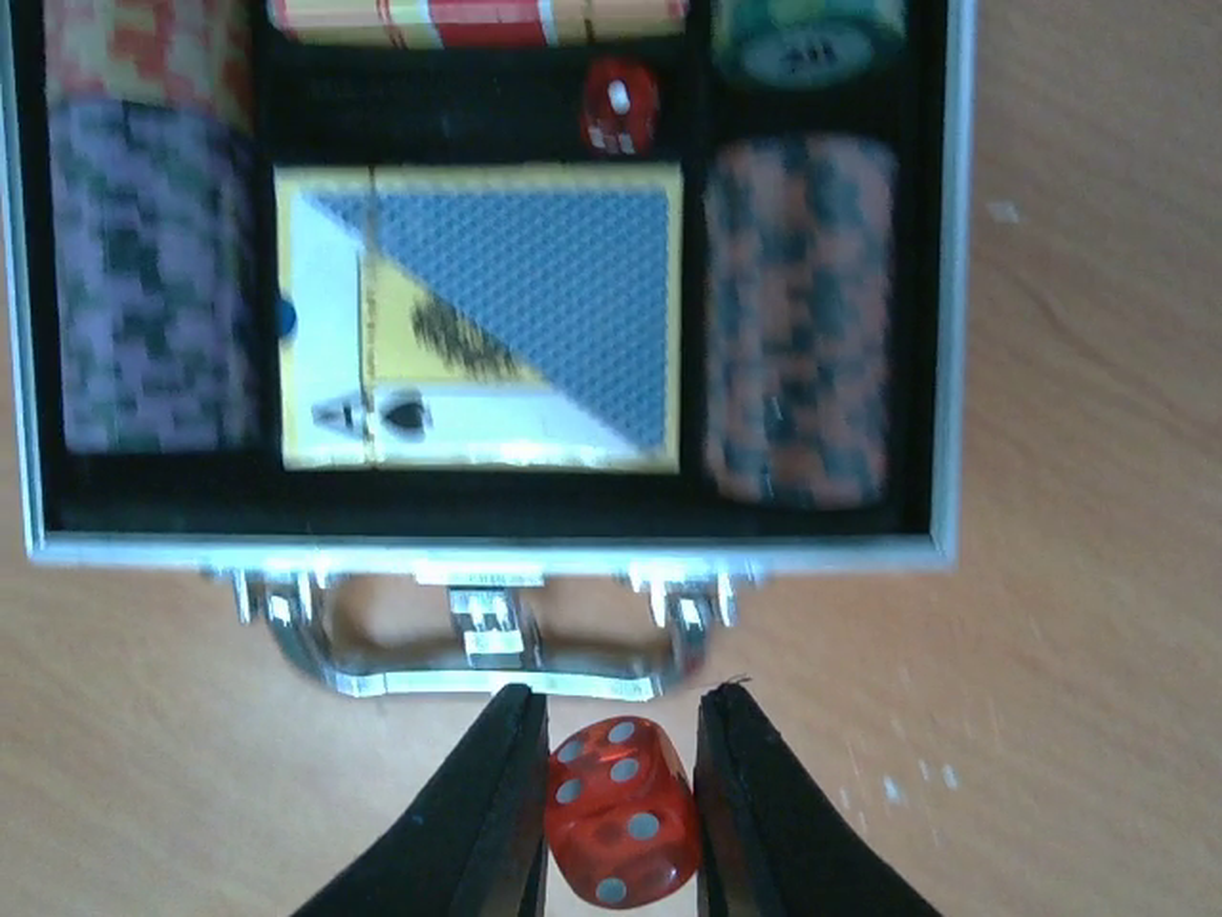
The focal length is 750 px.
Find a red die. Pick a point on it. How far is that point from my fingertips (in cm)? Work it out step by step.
Where the fingertips would meet: pixel (620, 722), depth ≈ 9.5 cm
Red die: pixel (621, 826), depth ≈ 8.4 cm
Ahead = object depth - fingertip depth = 8.4 - 9.5 = -1.1 cm
Right of the fingertips ≈ 0.0 cm
Down from the fingertips ≈ 0.8 cm
Straight-line distance = √(ahead² + right² + down²) = √((-1.1)² + 0.0² + 0.8²) = 1.4 cm
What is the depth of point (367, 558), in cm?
16.2
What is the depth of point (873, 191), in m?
0.144
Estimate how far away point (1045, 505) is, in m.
0.188
